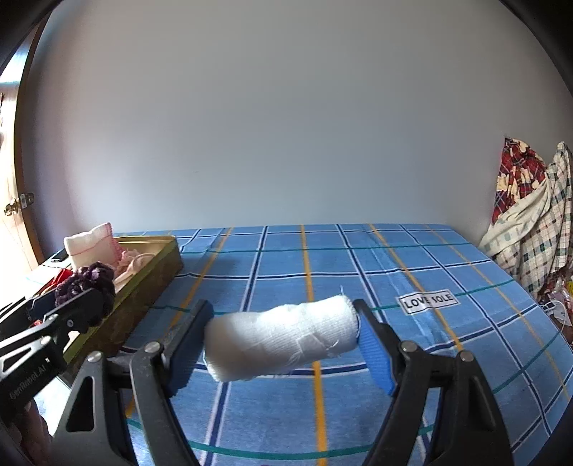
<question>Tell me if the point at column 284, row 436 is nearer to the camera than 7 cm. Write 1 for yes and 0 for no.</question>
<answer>0</answer>
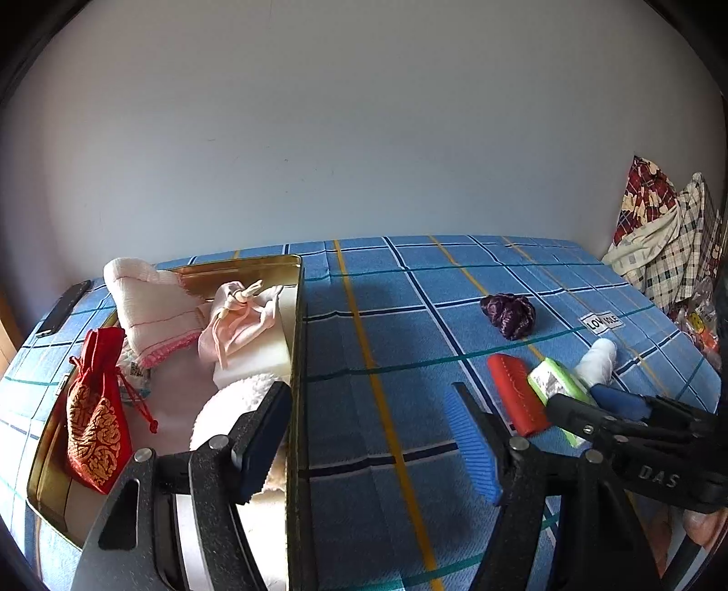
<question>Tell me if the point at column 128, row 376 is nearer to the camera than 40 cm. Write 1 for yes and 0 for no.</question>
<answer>1</answer>
